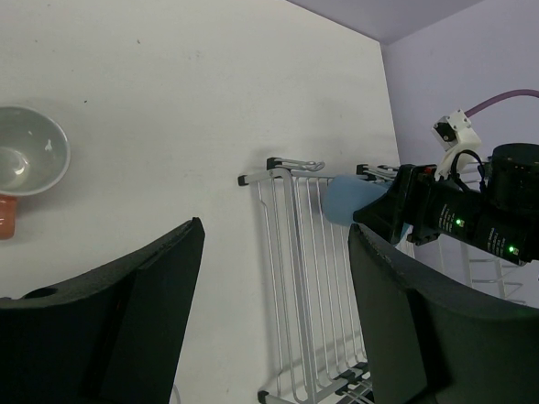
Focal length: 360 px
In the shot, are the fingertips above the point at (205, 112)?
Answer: No.
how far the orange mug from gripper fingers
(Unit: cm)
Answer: About 27.1cm straight-line.
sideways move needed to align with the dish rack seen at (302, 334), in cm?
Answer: 2.1cm to the right to line up with the dish rack seen at (302, 334).
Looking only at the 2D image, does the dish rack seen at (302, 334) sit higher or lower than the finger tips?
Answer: In the 2D image, the dish rack seen at (302, 334) appears lower than the finger tips.
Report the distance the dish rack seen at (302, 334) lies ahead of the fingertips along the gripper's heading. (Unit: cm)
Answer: Approx. 6.0cm.
